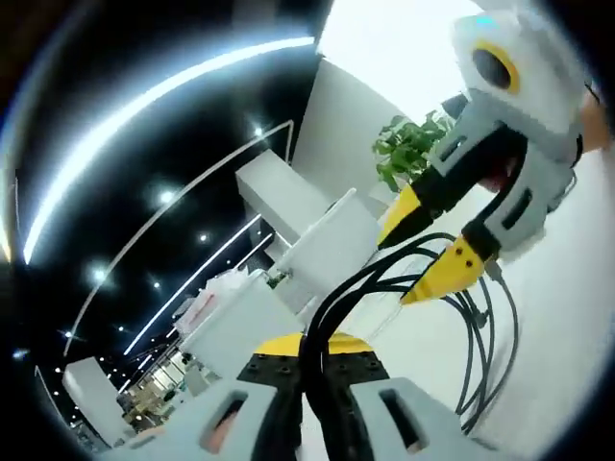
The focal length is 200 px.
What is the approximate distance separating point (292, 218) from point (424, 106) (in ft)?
7.724

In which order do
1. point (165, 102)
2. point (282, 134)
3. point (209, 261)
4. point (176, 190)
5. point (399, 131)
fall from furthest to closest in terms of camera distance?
point (209, 261)
point (282, 134)
point (176, 190)
point (165, 102)
point (399, 131)

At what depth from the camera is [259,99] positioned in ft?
7.647

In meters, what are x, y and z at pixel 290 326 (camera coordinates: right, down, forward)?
(-0.083, 0.318, 0.649)

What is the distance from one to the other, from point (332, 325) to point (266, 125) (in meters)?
3.460

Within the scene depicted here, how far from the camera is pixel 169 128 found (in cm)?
162.8

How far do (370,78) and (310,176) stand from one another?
279.0 centimetres

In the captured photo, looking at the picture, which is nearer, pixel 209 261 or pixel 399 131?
pixel 399 131

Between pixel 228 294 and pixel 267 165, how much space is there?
2895 mm

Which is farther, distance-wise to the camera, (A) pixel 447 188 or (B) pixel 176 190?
(B) pixel 176 190

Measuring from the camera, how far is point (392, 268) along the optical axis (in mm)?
514

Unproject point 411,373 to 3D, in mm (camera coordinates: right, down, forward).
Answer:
(121, 173, 187)

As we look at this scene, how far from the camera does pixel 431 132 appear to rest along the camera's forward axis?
625 mm

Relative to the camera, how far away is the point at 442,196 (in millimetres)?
109

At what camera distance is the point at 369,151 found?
287.9 cm

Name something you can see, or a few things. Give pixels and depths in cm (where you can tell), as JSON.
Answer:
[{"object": "white table", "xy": [572, 327]}, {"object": "green plant", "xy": [407, 158], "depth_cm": 68.6}, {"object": "black data cable", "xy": [478, 331]}]

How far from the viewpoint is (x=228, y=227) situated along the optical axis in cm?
455.7

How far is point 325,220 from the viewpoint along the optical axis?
706 millimetres
